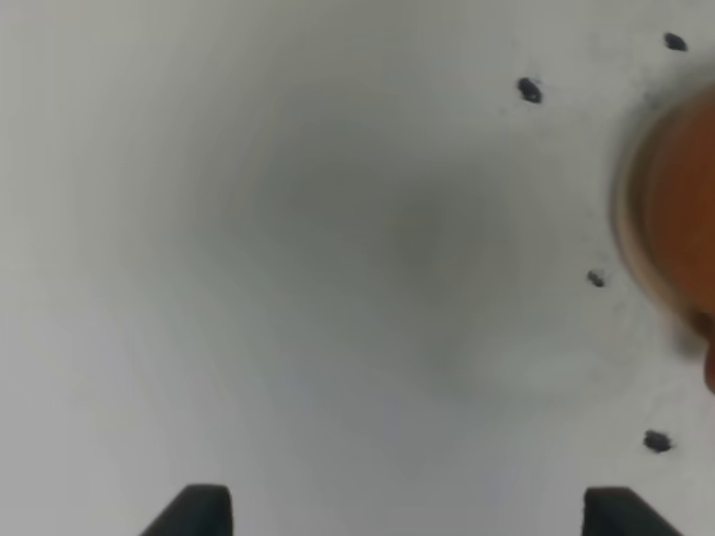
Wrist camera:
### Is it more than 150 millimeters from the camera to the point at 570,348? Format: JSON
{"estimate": true}

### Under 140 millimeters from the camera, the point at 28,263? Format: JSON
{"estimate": false}

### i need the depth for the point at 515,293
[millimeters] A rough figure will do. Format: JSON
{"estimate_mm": 326}

